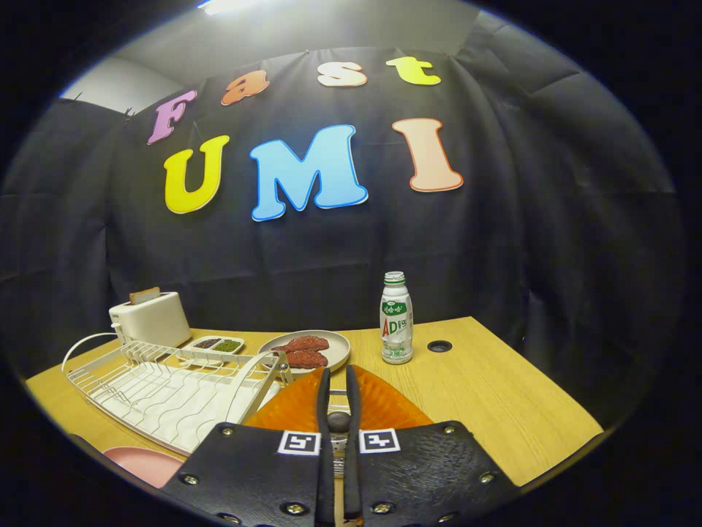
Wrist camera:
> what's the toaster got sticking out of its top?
a slice of bread
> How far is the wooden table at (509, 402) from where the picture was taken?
22.2 centimeters.
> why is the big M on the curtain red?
it isn't, the M is blue
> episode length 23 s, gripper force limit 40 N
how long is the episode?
The episode is 23 s long.
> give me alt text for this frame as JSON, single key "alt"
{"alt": "Fisheye view from a gripper over a wooden table with kitchen items, in front of a black curtain with colorful letters"}
